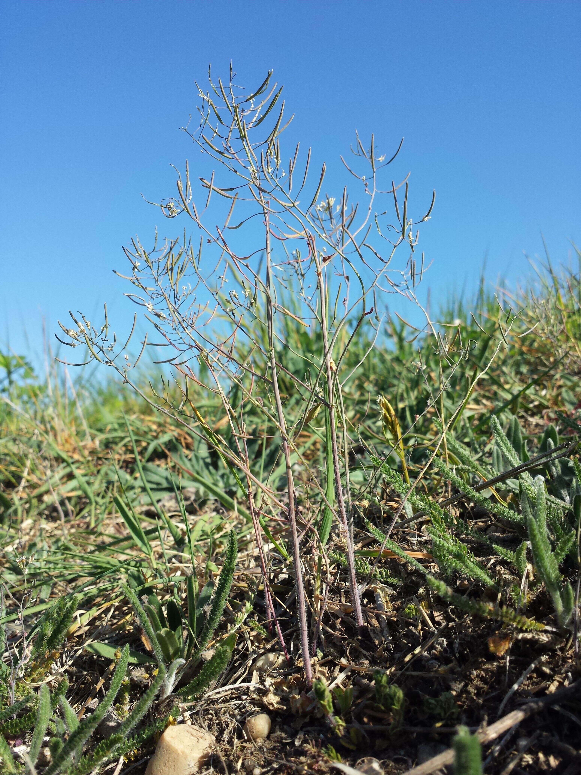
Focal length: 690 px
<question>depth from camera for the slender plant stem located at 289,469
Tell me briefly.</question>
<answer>Roughly 22 cm from the viewpoint.</answer>
